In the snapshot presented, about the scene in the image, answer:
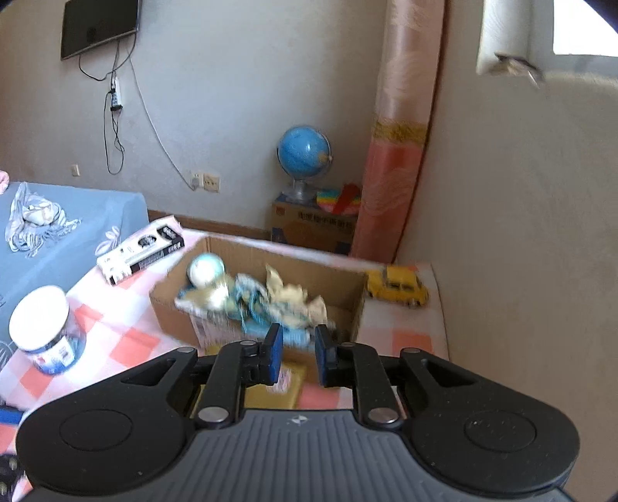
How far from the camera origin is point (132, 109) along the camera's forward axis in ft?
3.85

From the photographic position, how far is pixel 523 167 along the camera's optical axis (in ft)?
0.74

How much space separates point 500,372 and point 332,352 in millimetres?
221

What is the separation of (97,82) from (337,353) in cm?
186.8

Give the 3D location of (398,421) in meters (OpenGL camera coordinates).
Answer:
(0.021, -0.034, -0.053)

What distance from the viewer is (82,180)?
4.962ft

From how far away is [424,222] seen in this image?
24.85 inches

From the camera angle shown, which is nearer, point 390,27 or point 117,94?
point 390,27

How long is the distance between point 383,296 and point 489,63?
445mm

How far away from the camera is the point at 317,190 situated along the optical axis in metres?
1.19

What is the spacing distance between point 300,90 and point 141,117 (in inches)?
33.65

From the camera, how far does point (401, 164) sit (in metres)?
0.72

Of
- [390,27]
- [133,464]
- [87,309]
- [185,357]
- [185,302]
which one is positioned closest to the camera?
[133,464]

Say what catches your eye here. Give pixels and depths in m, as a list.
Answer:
- pale ball (206, 270): 0.336 m
- cardboard box (174, 309): 0.277 m
- yellow toy car (398, 286): 0.399 m

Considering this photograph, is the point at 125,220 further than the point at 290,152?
No

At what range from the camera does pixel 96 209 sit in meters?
0.73

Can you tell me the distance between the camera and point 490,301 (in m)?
0.27

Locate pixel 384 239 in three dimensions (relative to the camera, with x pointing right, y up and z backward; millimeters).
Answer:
(259, 77, -855)
